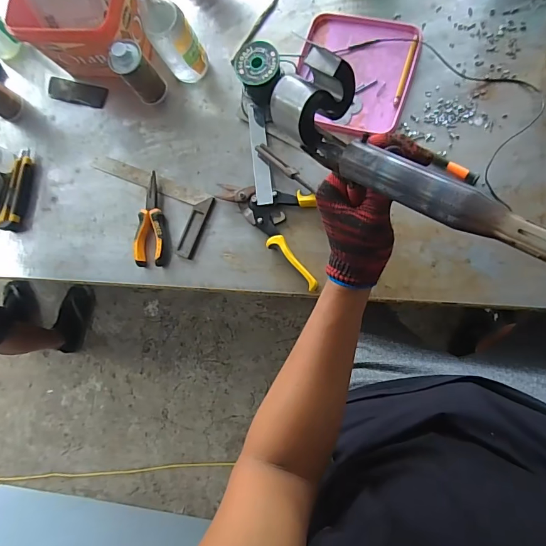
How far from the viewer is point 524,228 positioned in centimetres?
18.6

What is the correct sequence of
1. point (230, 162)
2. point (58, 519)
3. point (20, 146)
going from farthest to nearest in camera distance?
point (58, 519) → point (20, 146) → point (230, 162)

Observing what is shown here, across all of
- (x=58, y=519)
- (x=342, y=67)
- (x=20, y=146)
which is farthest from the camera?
(x=58, y=519)

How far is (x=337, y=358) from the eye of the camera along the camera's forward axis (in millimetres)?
386

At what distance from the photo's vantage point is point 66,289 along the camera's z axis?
5.266 ft

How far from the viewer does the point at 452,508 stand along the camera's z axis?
28.8cm

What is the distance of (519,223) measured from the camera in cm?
18.8

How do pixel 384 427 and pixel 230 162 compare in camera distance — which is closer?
pixel 384 427

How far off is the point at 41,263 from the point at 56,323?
951 mm

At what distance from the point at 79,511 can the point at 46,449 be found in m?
0.264

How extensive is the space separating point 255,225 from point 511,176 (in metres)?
0.395

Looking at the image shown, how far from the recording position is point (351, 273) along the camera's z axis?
1.213ft

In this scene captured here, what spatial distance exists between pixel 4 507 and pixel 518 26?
6.333ft

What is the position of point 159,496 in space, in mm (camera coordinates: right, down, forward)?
(-410, 817, 1392)

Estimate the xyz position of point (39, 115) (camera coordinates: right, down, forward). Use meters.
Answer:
(-0.440, -0.296, 0.803)

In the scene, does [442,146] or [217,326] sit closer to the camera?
[442,146]

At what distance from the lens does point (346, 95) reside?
0.873 ft

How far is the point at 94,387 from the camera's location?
152.1 cm

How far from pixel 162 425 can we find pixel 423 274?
3.938 feet

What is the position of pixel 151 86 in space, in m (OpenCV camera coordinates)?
(-0.206, -0.319, 0.717)

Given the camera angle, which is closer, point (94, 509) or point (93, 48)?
point (93, 48)

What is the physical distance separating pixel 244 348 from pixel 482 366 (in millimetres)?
958

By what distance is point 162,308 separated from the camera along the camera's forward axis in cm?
149.4
